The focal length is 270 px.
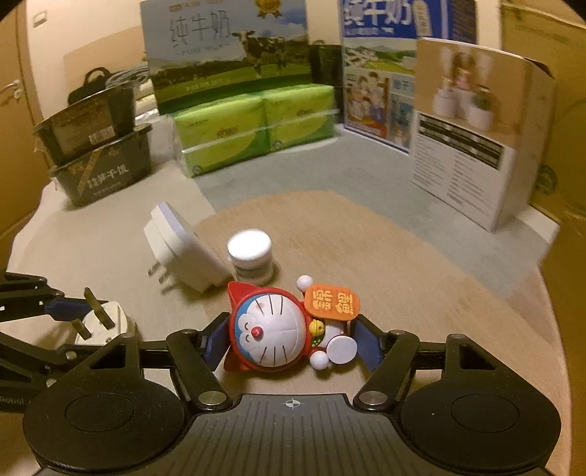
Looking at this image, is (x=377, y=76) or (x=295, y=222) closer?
(x=295, y=222)

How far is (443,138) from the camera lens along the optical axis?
238 mm

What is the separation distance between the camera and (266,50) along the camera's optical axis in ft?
1.15

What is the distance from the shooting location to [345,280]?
7.87 inches

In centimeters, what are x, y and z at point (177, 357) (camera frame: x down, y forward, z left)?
(3.2, 7.5, 3.5)

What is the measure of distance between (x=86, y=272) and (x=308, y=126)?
14.75 inches

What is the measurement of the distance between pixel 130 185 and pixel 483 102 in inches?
19.37

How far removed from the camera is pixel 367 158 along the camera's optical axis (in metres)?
0.37

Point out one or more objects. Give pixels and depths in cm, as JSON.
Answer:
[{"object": "tan woven mat", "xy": [366, 249], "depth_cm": 22.4}, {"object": "glossy cat figurine", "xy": [278, 330], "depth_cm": 11.3}, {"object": "cardboard product box", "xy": [473, 128], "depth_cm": 19.8}]

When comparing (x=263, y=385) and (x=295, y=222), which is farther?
(x=295, y=222)

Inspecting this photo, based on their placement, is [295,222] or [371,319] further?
[295,222]

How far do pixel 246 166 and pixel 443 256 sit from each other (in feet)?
0.93

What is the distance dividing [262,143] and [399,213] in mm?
233

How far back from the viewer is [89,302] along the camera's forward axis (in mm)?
149

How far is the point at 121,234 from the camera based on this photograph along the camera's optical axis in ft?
0.90

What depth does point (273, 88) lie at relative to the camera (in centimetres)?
39.7

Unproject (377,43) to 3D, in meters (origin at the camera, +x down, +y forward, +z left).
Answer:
(-0.323, 0.315, -0.132)

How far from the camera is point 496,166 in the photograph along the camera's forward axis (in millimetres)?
192
